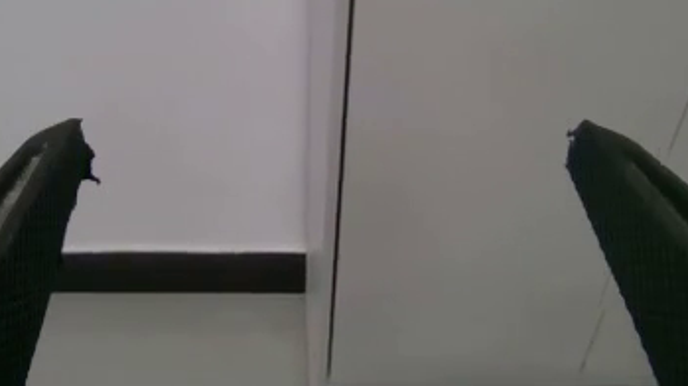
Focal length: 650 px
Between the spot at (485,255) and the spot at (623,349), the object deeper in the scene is the spot at (623,349).
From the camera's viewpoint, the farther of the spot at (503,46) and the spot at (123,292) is the spot at (123,292).
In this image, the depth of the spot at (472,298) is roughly 0.44 m.
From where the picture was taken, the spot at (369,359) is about 0.46 m away.
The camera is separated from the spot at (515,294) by 0.44 m.
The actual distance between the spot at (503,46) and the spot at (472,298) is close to 0.18 m.
